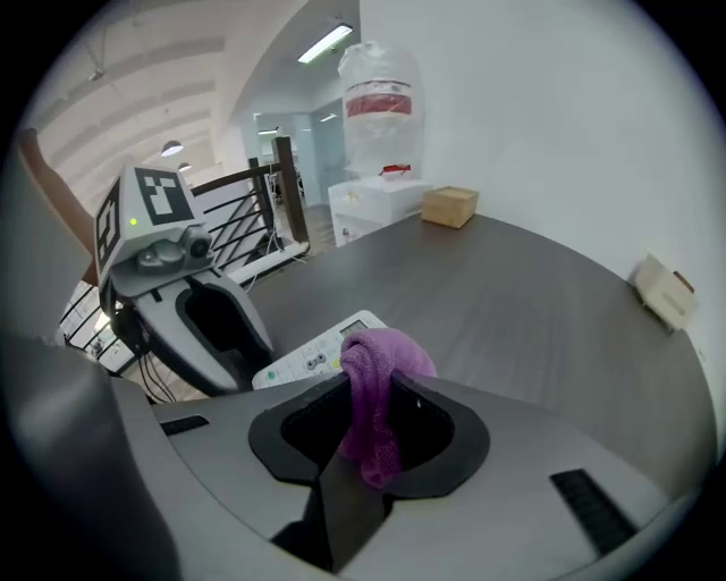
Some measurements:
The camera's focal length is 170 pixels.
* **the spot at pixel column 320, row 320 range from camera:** 0.200 m.
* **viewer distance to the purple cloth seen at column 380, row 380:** 0.099 m.
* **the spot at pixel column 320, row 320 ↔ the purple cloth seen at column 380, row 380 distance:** 0.122 m.
